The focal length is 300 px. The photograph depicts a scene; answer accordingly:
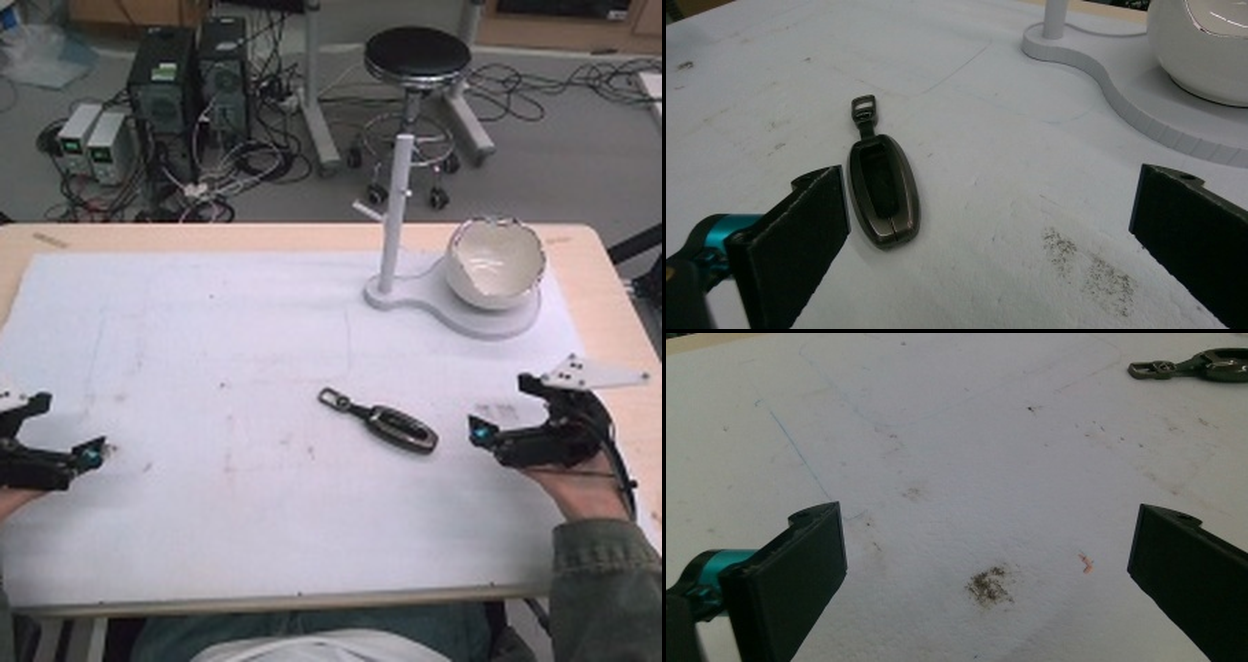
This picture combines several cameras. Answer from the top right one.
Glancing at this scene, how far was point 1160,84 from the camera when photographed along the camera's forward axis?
233 mm

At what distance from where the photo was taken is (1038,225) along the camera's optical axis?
0.17m

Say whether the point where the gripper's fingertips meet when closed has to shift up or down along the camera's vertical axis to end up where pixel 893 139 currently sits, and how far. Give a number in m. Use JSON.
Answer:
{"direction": "up", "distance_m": 0.025}

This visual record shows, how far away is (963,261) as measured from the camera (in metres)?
0.16

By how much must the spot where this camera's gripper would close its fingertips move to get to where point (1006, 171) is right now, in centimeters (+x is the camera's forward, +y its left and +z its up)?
(9.1, -2.6, 0.1)

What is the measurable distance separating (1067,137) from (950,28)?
0.22 metres

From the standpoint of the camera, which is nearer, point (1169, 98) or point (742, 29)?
point (1169, 98)

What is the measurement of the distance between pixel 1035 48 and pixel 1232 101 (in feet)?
0.52

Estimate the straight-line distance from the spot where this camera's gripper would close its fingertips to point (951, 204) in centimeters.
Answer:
8.0

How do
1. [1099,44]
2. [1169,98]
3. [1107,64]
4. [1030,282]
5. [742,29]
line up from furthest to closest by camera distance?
[742,29]
[1099,44]
[1107,64]
[1169,98]
[1030,282]

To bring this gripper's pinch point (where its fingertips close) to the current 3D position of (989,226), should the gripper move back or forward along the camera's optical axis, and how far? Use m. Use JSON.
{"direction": "forward", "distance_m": 0.064}

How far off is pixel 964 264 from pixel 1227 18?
279 mm

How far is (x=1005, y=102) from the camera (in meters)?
0.26

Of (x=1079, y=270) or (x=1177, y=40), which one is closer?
(x=1079, y=270)

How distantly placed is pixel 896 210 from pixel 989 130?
9.8 centimetres

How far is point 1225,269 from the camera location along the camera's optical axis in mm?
65

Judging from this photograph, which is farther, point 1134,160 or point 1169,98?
point 1169,98

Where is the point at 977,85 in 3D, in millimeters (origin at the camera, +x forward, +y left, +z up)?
(276, -19, 73)

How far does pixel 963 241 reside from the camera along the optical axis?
0.563 ft

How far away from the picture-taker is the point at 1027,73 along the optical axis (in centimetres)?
28.3

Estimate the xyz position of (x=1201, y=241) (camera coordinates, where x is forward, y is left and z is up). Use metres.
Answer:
(0.071, -0.058, -0.019)

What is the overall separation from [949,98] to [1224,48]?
0.613 feet

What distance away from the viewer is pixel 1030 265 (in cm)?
15.9

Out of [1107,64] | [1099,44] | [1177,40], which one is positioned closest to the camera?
[1177,40]

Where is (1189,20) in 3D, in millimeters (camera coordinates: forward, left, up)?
(178, -140, 86)

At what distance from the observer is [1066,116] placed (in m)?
0.24

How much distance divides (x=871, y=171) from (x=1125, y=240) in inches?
6.20
